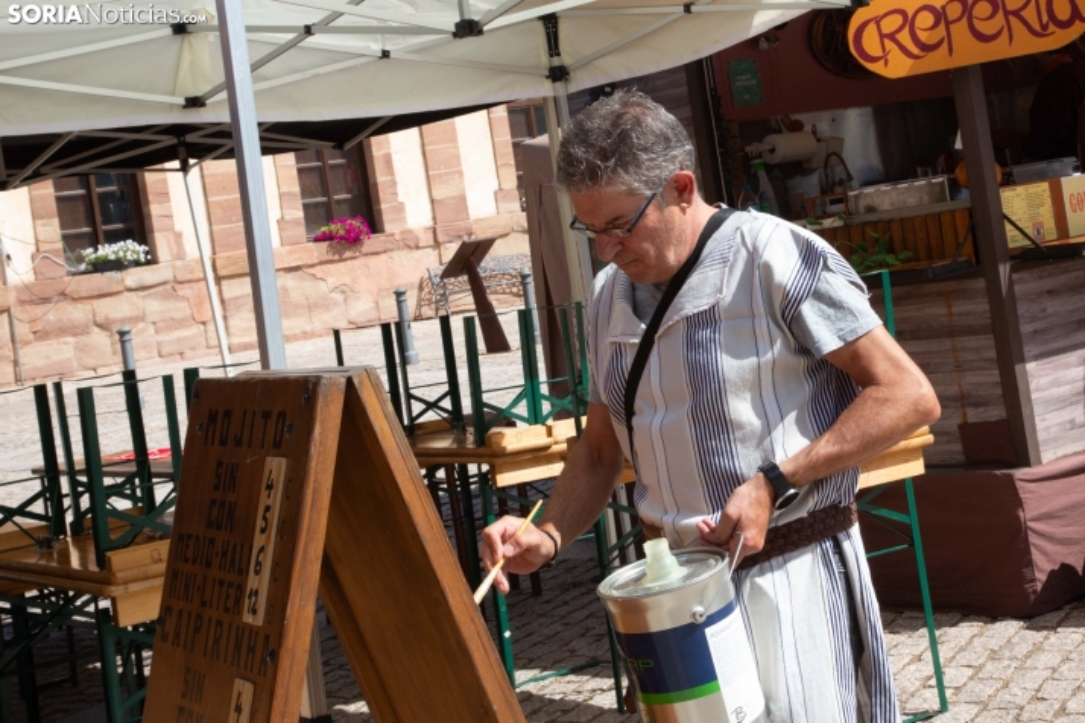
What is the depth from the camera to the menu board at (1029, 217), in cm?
566.8
